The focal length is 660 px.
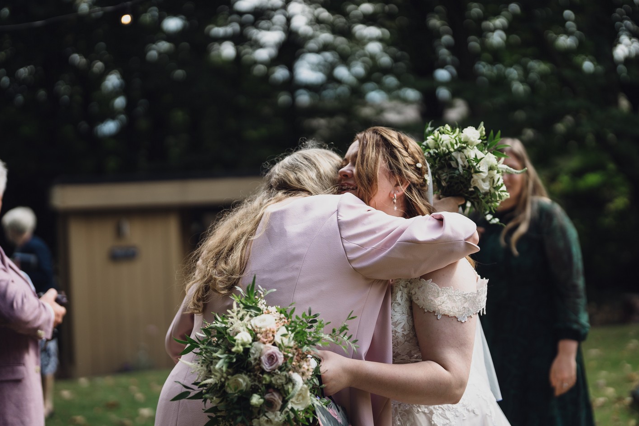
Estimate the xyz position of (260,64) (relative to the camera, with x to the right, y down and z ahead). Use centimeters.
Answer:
(-139, -348, 1545)

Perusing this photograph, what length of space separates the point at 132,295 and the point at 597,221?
34.9ft

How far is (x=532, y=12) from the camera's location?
11.6m

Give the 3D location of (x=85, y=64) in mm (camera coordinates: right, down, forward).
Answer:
(-5177, -3301, 14693)

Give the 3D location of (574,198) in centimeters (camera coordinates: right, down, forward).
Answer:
(618, -36, 1586)

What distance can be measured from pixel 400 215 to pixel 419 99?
14.1 meters

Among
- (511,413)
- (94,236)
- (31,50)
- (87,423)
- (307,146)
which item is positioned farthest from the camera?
(31,50)

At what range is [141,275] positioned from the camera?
37.0 ft

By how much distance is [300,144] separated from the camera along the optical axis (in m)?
3.11

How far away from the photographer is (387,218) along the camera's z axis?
218cm

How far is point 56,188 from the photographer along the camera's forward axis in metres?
10.8

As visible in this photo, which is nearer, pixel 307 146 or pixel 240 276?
pixel 240 276

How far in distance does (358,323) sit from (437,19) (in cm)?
1324

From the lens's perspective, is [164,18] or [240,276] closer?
[240,276]

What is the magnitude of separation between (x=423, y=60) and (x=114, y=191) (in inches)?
295

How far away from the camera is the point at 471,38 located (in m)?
13.9

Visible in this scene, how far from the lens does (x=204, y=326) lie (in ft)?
7.39

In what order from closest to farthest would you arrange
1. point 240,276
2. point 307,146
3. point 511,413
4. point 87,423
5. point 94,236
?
point 240,276
point 307,146
point 511,413
point 87,423
point 94,236

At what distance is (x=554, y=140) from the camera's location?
1275cm

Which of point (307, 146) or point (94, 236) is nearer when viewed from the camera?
point (307, 146)

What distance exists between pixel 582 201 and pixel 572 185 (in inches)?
19.0

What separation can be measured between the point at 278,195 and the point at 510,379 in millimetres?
2414

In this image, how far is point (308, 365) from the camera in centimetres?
198
